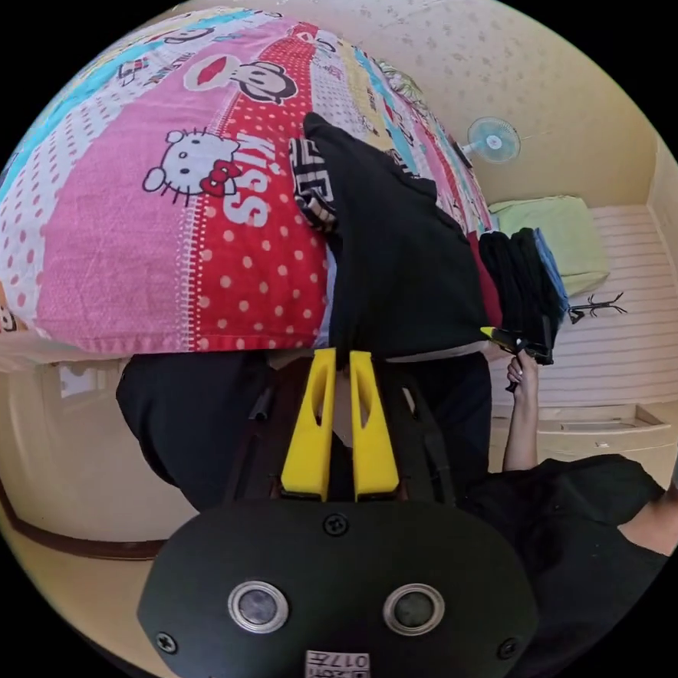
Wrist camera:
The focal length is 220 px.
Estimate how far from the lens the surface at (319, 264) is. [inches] Depth: 7.2 in.
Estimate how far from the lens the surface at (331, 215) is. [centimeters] That's 17.3 cm.
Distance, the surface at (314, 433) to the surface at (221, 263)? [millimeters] I'd say 127 mm.
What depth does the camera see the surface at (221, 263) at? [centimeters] Looks like 13.3 cm.
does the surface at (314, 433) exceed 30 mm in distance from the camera yes
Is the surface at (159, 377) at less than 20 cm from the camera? yes
